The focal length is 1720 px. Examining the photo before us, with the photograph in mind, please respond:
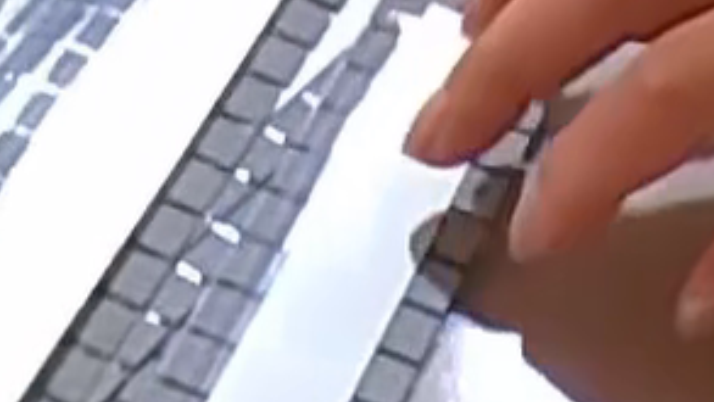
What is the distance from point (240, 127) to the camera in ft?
1.069

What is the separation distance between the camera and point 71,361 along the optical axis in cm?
29.9

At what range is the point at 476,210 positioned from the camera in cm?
32.1

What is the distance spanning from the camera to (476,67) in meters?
0.292

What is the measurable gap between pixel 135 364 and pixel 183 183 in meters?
0.036

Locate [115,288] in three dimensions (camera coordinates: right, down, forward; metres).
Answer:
(-0.042, 0.015, 0.308)

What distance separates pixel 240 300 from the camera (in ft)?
1.011

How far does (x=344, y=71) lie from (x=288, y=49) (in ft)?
0.038

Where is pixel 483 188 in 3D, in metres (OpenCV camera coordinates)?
(0.024, -0.002, 0.320)

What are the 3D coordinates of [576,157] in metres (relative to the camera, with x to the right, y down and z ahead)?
(0.035, -0.007, 0.276)

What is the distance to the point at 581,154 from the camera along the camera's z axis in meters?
0.275

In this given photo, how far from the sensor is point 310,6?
341 mm

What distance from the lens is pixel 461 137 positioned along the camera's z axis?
29.9 cm

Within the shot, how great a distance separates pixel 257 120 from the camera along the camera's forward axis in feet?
1.073
